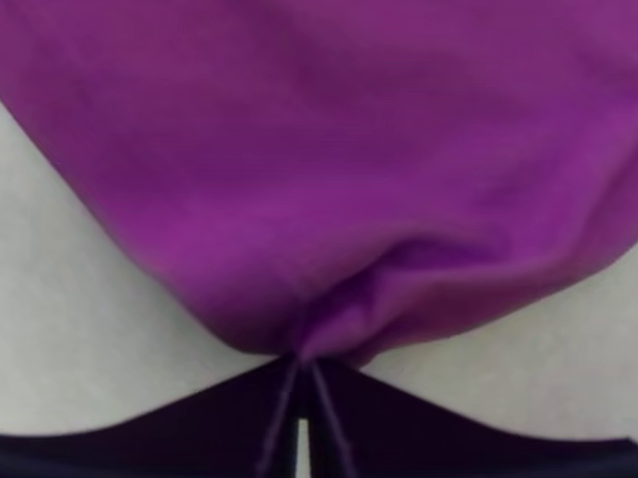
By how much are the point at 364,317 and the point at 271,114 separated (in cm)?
5.1

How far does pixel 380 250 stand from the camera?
0.11 meters

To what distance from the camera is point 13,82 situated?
0.319 feet

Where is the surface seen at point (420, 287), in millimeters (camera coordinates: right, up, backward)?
(24, -11, -114)

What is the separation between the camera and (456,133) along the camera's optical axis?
11.7 centimetres

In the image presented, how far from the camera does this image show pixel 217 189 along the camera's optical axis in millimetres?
111

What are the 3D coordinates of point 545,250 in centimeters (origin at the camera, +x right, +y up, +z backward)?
(5.8, -0.3, -11.7)

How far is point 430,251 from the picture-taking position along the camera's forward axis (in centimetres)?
11.6

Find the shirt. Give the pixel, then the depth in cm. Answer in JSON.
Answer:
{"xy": [393, 100], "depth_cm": 11.3}

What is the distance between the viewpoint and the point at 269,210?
111 mm

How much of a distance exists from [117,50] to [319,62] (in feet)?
0.15

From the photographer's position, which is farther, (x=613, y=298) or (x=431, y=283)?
(x=613, y=298)

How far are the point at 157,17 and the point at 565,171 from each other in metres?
0.11

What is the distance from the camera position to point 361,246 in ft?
0.37

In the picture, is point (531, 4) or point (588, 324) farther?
point (588, 324)

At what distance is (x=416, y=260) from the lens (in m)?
0.12
